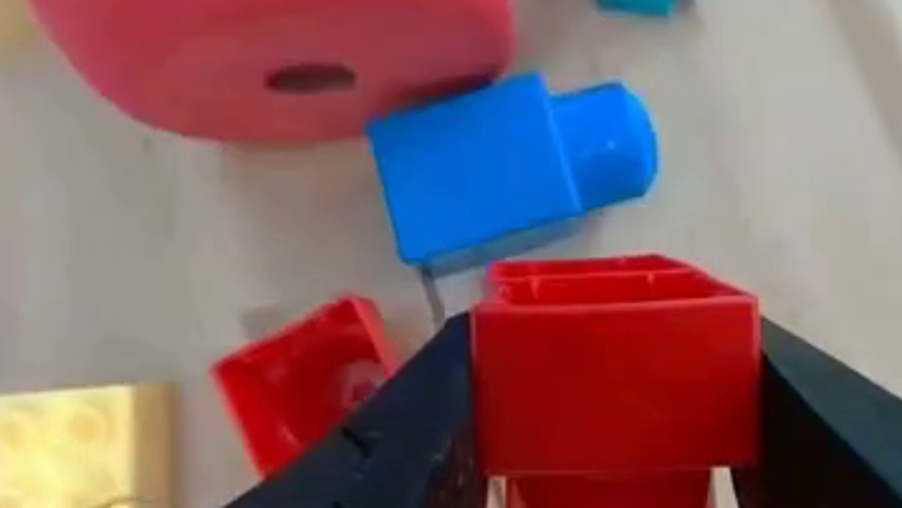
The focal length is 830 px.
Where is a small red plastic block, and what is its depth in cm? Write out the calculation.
Pixel: (615, 339)
Edge pixels: (476, 368), (756, 362)
Span in pixels = √((756 − 476)² + (368 − 362)²) = 280 px
Physical span ≈ 3.0 cm
Distance from the camera = focal length × physical span / span in pixels = 830 × 3.0 / 280 = 8.9 cm
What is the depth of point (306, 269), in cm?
19.8
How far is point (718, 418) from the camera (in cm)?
8.8
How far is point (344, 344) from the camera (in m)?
0.162
